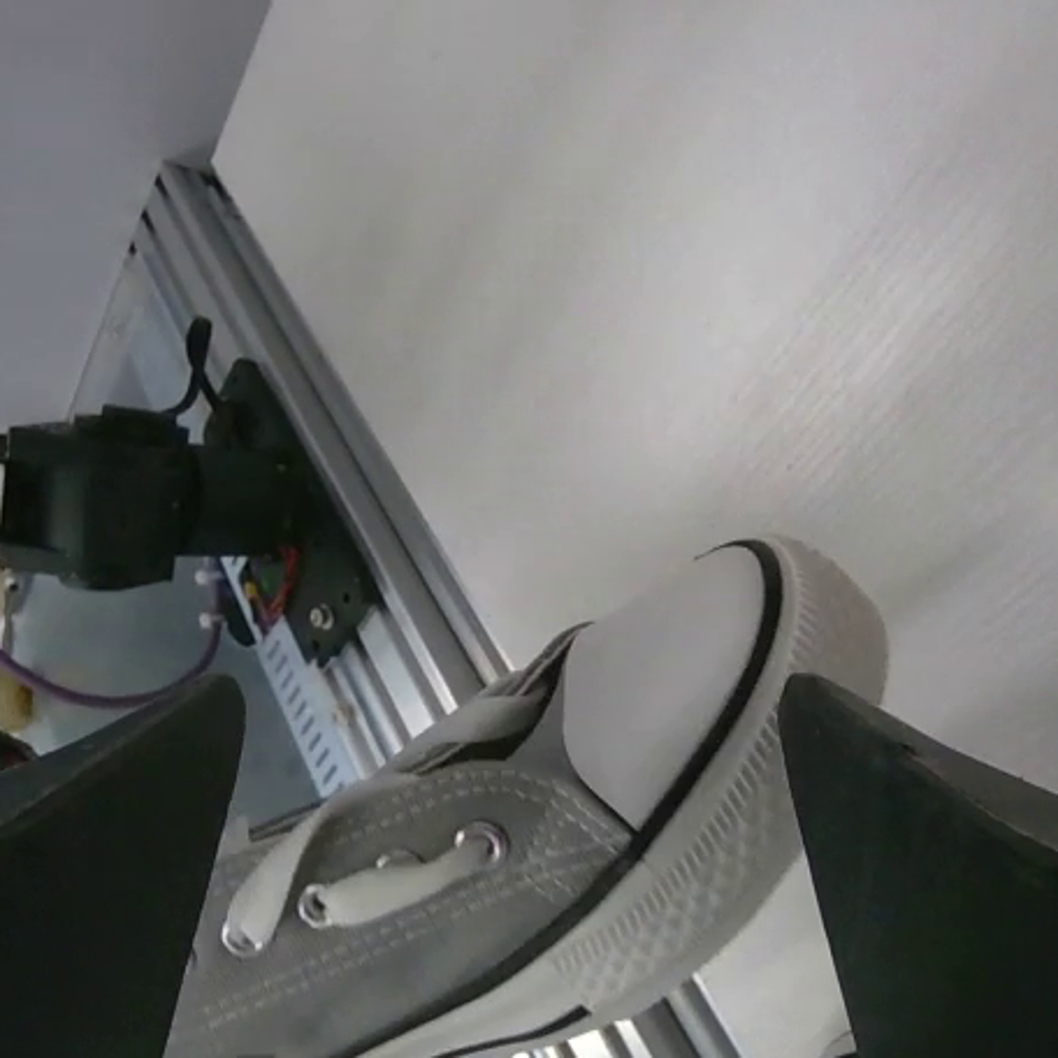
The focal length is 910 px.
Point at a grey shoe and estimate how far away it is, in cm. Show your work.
Location: (576, 836)
Edge pixels: (430, 730), (618, 1018)
Apparent size = sqrt((618 - 430)**2 + (1018 - 730)**2) = 344 px
Real size ~ 6.5 cm
Depth = focal length * real size / apparent size = 910 * 6.5 / 344 = 17.2 cm
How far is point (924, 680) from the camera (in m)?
0.279
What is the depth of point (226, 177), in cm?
59.5
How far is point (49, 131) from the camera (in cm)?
59.6
